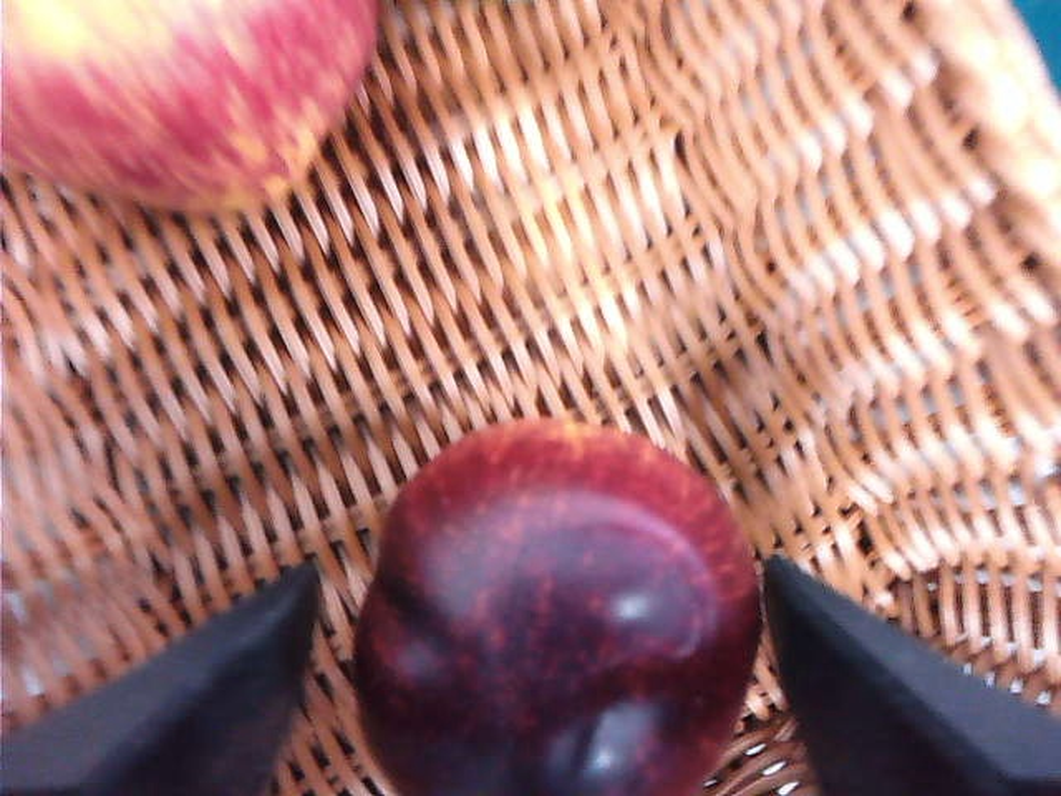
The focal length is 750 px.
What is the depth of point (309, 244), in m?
0.153
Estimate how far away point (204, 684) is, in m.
0.088
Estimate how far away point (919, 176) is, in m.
0.118
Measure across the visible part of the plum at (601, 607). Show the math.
Actual size: about 5.4 cm
Edges: (362, 607), (760, 607)
Size in the image = 760 - 362 = 398 px
